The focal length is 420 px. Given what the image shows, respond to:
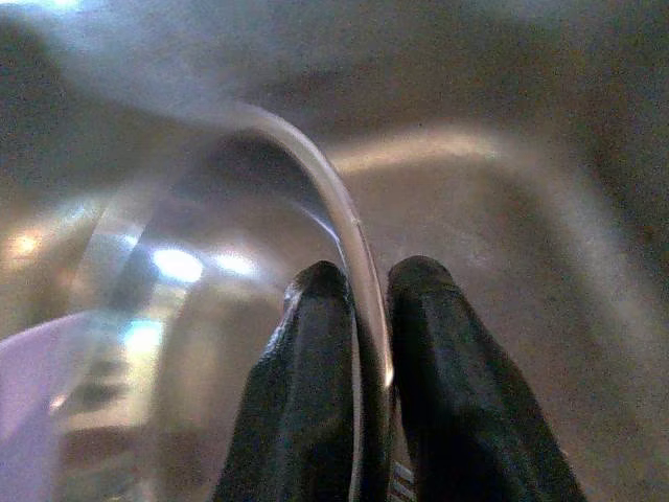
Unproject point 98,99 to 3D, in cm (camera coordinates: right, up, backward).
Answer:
(-13.0, 8.0, -23.0)

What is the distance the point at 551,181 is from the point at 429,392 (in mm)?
213

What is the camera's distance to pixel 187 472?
14.0 centimetres

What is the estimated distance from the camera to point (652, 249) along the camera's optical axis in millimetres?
190

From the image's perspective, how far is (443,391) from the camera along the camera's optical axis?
0.061 metres

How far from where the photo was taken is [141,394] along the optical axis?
0.153 m

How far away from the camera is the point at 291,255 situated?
133 millimetres

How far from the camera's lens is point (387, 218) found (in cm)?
26.5

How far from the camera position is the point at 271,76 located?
22.8 cm

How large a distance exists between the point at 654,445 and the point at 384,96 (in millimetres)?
211

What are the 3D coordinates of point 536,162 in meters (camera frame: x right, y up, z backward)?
(0.116, 0.047, -0.241)

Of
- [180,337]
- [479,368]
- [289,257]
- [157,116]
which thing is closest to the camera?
[479,368]

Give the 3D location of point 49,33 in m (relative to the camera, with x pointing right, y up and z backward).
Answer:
(-0.138, 0.102, -0.203)

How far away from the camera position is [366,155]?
27.2cm

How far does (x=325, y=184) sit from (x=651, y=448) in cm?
18.9

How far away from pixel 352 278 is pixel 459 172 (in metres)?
0.207

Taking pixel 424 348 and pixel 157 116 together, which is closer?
pixel 424 348

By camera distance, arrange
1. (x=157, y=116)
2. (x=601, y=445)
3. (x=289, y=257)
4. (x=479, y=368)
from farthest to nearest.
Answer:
(x=157, y=116), (x=601, y=445), (x=289, y=257), (x=479, y=368)

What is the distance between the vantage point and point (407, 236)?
0.843ft

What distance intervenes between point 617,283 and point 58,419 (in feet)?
0.819

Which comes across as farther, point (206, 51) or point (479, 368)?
point (206, 51)

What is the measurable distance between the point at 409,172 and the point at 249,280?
0.528 ft
